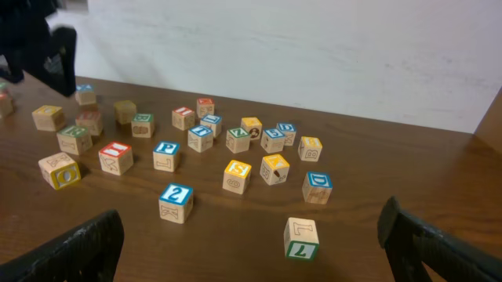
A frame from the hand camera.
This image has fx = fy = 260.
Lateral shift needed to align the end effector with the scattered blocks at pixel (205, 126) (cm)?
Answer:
Close to 7.4 centimetres left.
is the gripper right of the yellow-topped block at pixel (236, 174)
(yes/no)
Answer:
yes
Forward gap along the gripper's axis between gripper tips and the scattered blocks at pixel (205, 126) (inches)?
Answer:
12.6 inches along the approach axis.
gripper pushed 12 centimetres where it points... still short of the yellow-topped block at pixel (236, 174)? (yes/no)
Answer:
yes
